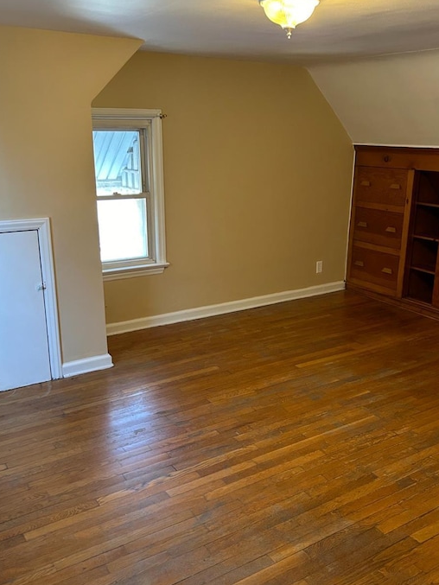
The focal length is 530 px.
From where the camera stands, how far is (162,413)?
3.49 m

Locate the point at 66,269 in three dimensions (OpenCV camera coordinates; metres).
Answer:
(-1.11, -0.17, 3.86)

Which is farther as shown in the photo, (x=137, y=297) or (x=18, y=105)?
(x=137, y=297)

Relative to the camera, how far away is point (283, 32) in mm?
3379

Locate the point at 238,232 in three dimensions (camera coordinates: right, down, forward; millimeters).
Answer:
(187, -595, 5289)

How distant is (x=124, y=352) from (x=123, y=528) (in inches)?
82.1

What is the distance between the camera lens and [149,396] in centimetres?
373

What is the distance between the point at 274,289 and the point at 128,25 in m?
3.19

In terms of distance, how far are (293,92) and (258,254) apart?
1635 millimetres

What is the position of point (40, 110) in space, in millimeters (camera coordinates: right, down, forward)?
(-1181, -1202, 3516)

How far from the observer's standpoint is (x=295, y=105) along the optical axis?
5298 mm

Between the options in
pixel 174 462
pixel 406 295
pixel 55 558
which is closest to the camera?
pixel 55 558

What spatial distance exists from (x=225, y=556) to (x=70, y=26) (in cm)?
307

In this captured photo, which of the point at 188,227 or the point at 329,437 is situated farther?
the point at 188,227

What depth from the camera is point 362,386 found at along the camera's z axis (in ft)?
12.6

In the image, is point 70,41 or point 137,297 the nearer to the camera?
point 70,41

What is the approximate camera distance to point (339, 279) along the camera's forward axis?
20.3ft

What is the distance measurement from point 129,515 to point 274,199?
144 inches

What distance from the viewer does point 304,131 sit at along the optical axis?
543 centimetres

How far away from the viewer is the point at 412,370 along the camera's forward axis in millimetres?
4096

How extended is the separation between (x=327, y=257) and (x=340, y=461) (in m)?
3.38

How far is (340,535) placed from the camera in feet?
7.93

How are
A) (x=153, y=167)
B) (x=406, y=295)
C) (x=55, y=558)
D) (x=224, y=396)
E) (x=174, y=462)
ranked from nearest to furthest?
(x=55, y=558) → (x=174, y=462) → (x=224, y=396) → (x=153, y=167) → (x=406, y=295)
